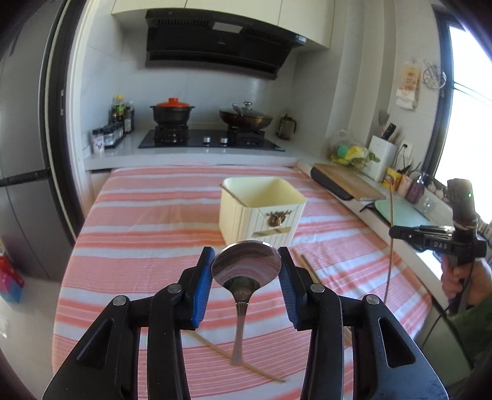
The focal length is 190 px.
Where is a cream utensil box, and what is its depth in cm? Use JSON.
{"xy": [262, 209], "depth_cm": 34.5}
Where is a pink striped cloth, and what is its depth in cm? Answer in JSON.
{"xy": [151, 221], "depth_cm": 43.5}
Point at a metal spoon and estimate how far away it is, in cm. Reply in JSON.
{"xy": [246, 266], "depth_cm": 11.8}
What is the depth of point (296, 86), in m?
1.201
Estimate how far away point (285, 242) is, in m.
0.433
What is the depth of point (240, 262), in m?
0.118
